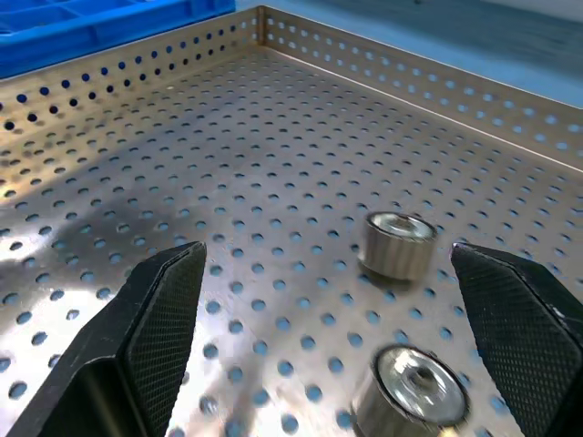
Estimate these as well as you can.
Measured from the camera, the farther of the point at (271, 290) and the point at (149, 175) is the point at (149, 175).
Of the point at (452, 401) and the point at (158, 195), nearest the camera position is the point at (452, 401).
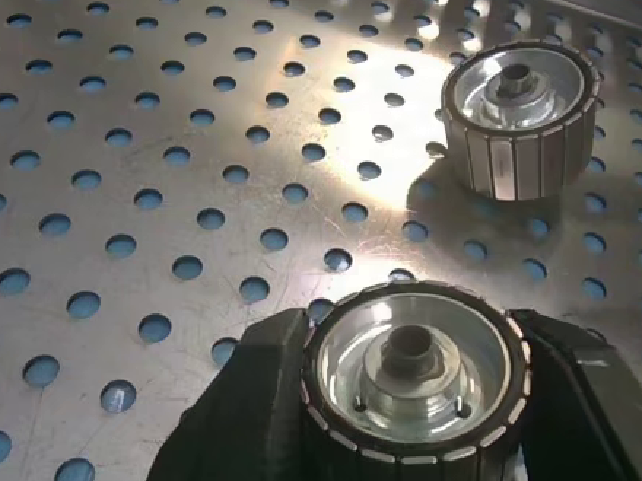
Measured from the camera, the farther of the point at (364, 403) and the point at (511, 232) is the point at (511, 232).
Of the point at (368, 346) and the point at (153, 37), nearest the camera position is the point at (368, 346).
